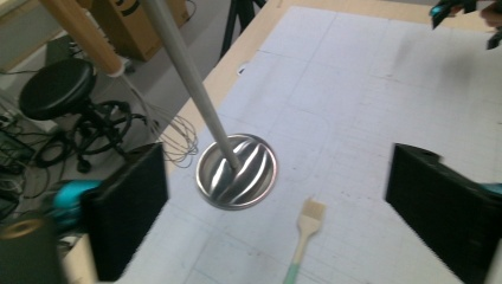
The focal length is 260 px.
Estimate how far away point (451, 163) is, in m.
0.401
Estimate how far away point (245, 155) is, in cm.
45.9
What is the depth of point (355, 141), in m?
0.448
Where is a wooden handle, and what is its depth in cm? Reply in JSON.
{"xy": [85, 33], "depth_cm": 17.8}
